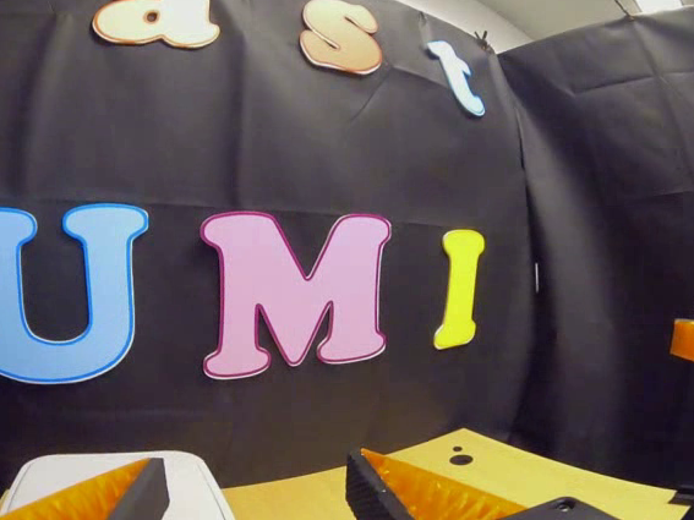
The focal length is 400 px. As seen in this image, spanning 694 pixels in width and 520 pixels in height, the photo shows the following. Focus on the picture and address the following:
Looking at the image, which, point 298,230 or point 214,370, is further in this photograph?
point 298,230

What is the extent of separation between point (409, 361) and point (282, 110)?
641 millimetres

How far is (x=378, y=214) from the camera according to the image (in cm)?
77.1

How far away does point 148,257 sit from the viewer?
1.782 feet

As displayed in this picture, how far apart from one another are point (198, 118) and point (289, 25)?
33.6cm

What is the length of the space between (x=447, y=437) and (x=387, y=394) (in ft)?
0.950

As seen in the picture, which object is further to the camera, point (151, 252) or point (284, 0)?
point (284, 0)

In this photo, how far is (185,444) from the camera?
590mm

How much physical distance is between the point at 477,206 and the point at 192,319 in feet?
2.380

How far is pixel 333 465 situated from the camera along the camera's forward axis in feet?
2.543

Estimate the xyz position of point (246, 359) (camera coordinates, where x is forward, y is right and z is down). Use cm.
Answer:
(63.8, -16.7, 19.5)

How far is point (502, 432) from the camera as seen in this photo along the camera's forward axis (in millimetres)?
1045

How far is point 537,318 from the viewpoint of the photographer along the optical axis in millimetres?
1049

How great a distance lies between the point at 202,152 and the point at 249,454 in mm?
647

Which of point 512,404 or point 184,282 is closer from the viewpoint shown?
point 184,282

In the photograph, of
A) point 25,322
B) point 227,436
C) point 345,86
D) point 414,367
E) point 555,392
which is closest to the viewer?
point 25,322

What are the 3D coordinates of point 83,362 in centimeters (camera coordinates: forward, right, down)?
(47.9, -39.2, 18.3)

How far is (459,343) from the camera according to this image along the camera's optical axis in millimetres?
913

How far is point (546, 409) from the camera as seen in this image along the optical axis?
98.0 cm

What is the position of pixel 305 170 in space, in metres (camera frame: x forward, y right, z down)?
(0.691, -0.071, -0.184)

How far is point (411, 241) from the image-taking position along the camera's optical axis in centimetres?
81.4

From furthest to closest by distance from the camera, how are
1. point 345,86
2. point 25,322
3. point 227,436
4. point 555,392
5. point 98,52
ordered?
point 555,392, point 345,86, point 227,436, point 98,52, point 25,322

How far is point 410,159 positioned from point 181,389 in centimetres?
68.9
